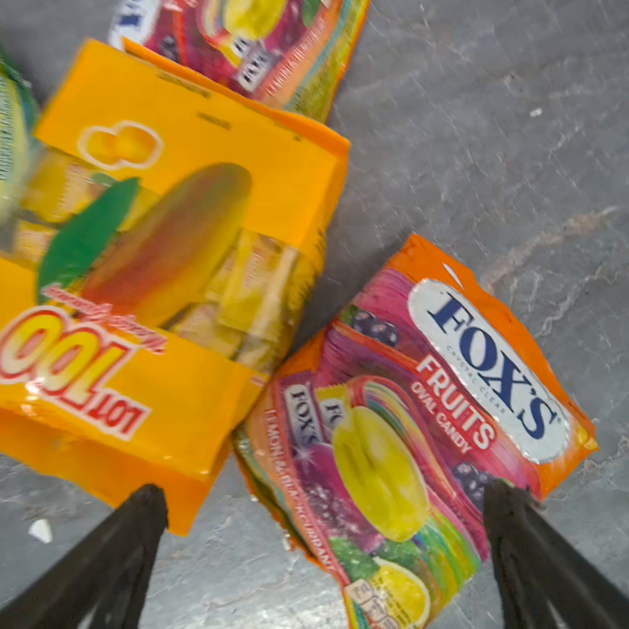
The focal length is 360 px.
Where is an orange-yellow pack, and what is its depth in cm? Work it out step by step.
Position in the image: (99, 346)
Edge pixels: (7, 212), (278, 361)
Size in the image = √((278 − 7)² + (361 − 212)²) = 309 px
Physical size ≈ 13.2 cm
Depth = focal length × physical size ÷ size in the image = 360 × 13.2 ÷ 309 = 15.4 cm
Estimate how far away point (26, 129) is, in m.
0.206
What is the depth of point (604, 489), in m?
0.186
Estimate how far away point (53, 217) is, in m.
0.154
